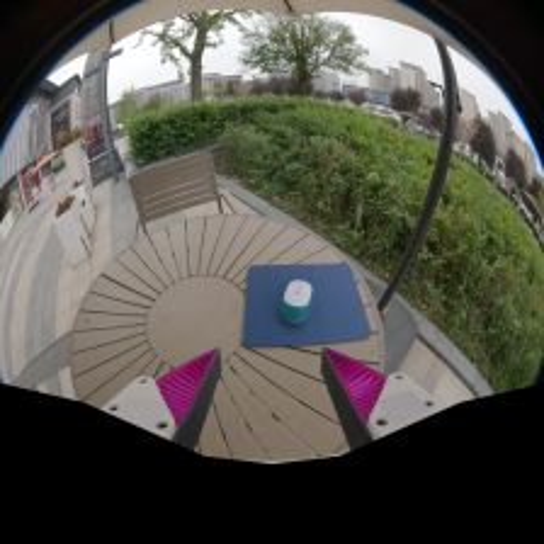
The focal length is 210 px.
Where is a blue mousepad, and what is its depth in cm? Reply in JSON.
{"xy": [336, 309], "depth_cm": 43.0}
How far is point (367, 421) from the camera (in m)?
0.065
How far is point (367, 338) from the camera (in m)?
0.384
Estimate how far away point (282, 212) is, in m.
2.013
